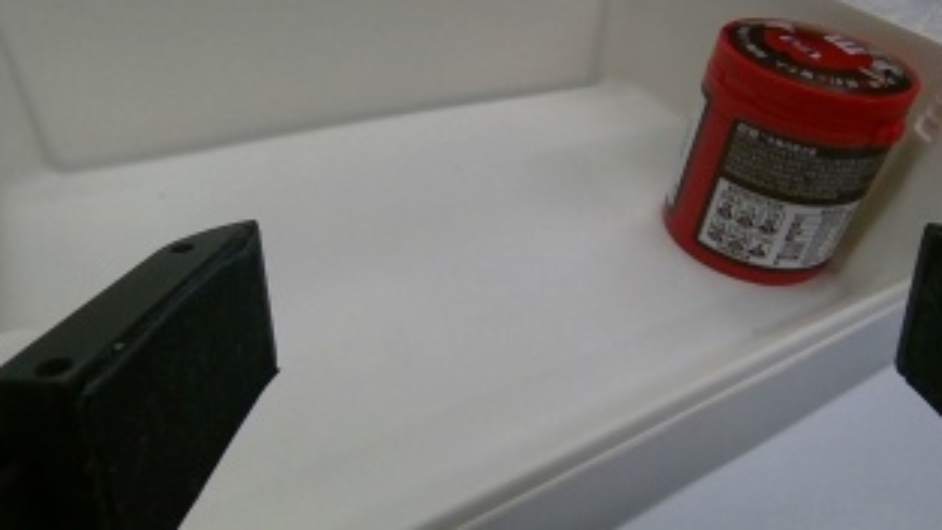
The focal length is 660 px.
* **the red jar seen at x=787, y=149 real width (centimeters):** 5.8
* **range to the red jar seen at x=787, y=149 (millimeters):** 200
